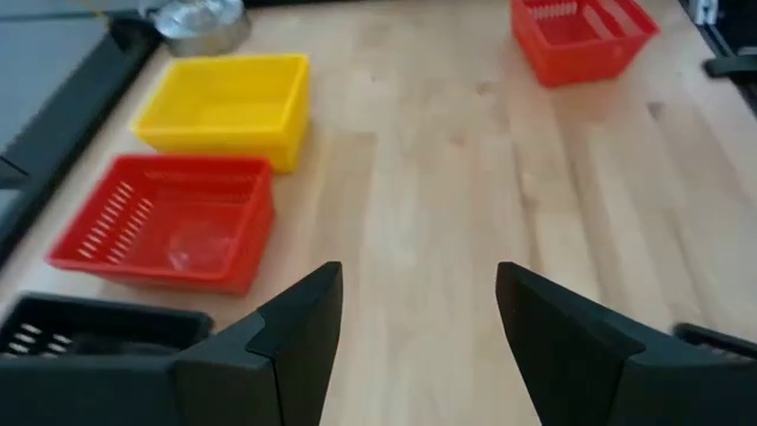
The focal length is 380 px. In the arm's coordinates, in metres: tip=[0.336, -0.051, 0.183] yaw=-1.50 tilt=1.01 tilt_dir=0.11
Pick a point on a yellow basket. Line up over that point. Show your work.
Yellow basket: at (227, 108)
Where the gripper would land: (419, 413)
Gap right in the image ≈ -0.199 m
Gap up in the image ≈ 0.314 m
Image right, in the arm's axes = (cos(yaw), sin(yaw)) = (cos(-1.50), sin(-1.50)) = (0.071, -0.997)
Image up, in the arm's axes = (-sin(yaw), cos(yaw)) = (0.997, 0.071)
Move = gap right * image right + gap up * image up = -0.199 * (0.071, -0.997) + 0.314 * (0.997, 0.071) = (0.299, 0.221) m
Target = tip + move = (0.336, -0.051) + (0.299, 0.221) = (0.635, 0.170) m
Length of the move = sqrt(0.299^2 + 0.221^2) = 0.372 m
Already lined up (within 0.02 m)? 0.372 >= 0.02, so no
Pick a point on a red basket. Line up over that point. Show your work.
Red basket: at (169, 230)
Where the gripper would land: (419, 413)
Gap right in the image ≈ -0.222 m
Gap up in the image ≈ 0.157 m
Image right, in the arm's axes = (cos(yaw), sin(yaw)) = (cos(-1.50), sin(-1.50)) = (0.071, -0.997)
Image up, in the arm's axes = (-sin(yaw), cos(yaw)) = (0.997, 0.071)
Move = gap right * image right + gap up * image up = -0.222 * (0.071, -0.997) + 0.157 * (0.997, 0.071) = (0.141, 0.232) m
Target = tip + move = (0.336, -0.051) + (0.141, 0.232) = (0.477, 0.181) m
Length of the move = sqrt(0.141^2 + 0.232^2) = 0.271 m
Already lined up (within 0.02 m)? 0.271 >= 0.02, so no
